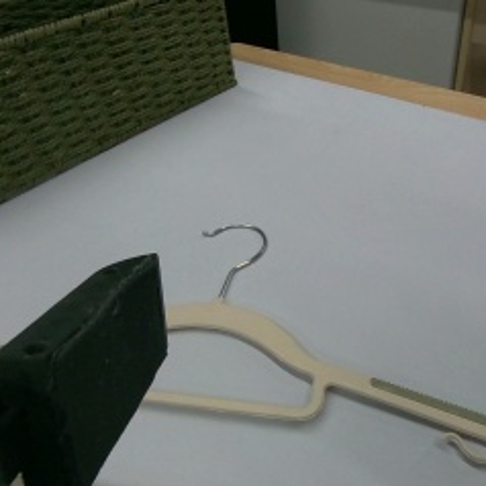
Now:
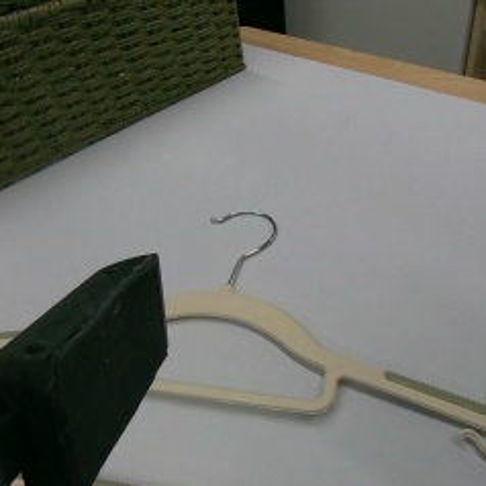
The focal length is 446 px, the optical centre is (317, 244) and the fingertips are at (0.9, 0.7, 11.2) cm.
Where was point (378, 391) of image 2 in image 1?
[364, 397]
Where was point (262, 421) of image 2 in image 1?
[252, 428]
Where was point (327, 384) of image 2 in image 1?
[315, 392]
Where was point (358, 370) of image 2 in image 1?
[345, 377]
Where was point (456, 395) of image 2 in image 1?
[439, 400]
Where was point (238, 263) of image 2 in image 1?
[230, 275]
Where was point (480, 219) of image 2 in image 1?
[468, 230]
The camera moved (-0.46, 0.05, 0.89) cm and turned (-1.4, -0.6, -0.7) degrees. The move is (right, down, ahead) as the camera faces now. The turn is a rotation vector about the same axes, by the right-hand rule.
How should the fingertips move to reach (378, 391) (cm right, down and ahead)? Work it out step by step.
Same point in image 1: (364, 397)
Lens distortion: small, but the point shifts too little to triangulate reliably
Depth ≈ 22.6 cm
Right of the camera = (x − centre x) × depth ÷ focal length = (378 − 317) × 22.6 ÷ 446 = 3.1 cm
Down from the camera = (y − centre y) × depth ÷ focal length = (391 − 244) × 22.6 ÷ 446 = 7.4 cm
Offset = (right, down, depth) − fingertips = (3.1, 7.4, 22.6) − (0.9, 0.7, 11.2) = (2.2, 6.7, 11.4) cm
Between the fingers? no
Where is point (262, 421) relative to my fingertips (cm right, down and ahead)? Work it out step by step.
Same point in image 1: (252, 428)
Lens distortion: small
Without the rotation = (252, 428) rotated by (1.4, 0.6, 0.7) degrees = (255, 414)
Disparity in x = 255 − 262 = -7 px, too small to triangulate
Depth ≈ 21.8 cm
Right of the camera = (x − centre x) × depth ÷ focal length = (262 − 317) × 21.8 ÷ 446 = -2.7 cm
Down from the camera = (y − centre y) × depth ÷ focal length = (421 − 244) × 21.8 ÷ 446 = 8.7 cm
Offset = (right, down, depth) − fingertips = (-2.7, 8.7, 21.8) − (0.9, 0.7, 11.2) = (-3.6, 8.0, 10.6) cm
Between the fingers? no
